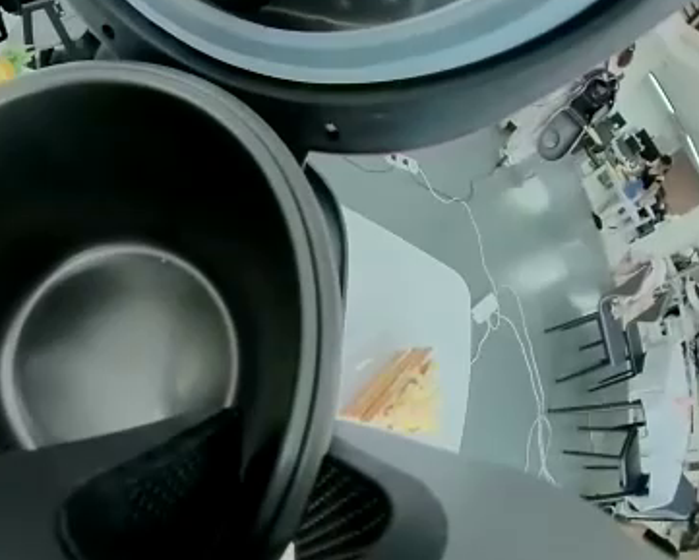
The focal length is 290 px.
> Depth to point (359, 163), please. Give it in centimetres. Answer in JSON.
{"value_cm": 164}
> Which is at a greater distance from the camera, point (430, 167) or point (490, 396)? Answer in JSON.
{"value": "point (430, 167)"}
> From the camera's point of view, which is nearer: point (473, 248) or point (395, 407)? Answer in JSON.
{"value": "point (395, 407)"}
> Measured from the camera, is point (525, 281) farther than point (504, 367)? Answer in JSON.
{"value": true}
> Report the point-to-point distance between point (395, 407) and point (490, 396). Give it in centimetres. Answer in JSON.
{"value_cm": 150}
